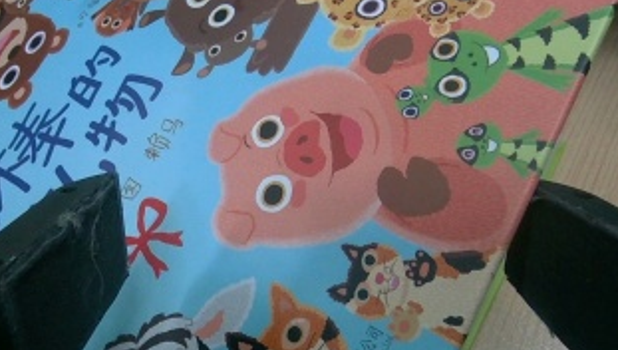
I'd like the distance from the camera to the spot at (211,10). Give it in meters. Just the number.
0.140
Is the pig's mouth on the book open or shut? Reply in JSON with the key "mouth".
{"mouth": "open"}
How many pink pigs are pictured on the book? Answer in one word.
One
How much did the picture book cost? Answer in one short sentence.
I can't tell the book's price from this photo.
